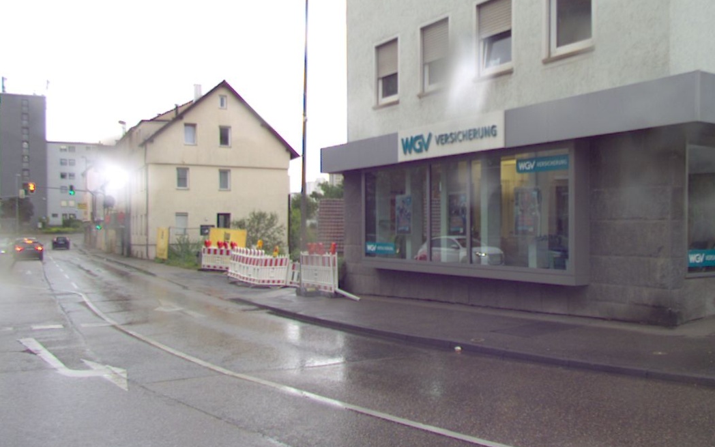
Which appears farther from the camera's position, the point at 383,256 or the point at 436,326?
the point at 383,256

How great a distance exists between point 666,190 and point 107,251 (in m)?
63.3

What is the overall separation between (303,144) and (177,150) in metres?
25.8

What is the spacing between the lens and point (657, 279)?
10.1 metres

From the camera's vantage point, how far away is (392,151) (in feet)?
49.4

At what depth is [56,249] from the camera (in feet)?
251

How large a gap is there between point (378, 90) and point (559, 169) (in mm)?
6692

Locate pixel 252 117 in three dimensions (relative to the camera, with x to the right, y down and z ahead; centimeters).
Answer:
(-721, -708, 4718)

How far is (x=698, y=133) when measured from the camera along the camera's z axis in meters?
10.2

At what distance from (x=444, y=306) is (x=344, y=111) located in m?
6.39

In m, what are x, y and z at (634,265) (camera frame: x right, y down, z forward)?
(4.32, 0.64, 10.43)

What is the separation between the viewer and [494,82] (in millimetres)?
13231

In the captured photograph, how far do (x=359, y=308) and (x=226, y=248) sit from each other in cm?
1650

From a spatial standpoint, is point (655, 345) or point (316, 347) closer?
point (655, 345)

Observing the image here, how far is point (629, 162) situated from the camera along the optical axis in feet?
34.6

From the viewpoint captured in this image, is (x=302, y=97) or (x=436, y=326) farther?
(x=302, y=97)

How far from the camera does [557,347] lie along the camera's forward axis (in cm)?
916

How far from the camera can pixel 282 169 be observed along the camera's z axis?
48.0m

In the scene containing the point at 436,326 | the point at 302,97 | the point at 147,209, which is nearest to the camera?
the point at 436,326

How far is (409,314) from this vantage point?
1345cm

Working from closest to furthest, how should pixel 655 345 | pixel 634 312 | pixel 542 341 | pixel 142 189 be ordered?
1. pixel 655 345
2. pixel 542 341
3. pixel 634 312
4. pixel 142 189

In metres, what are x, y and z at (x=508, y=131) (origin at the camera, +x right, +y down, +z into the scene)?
(2.70, -1.60, 12.08)

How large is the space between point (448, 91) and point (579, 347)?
6.96 metres
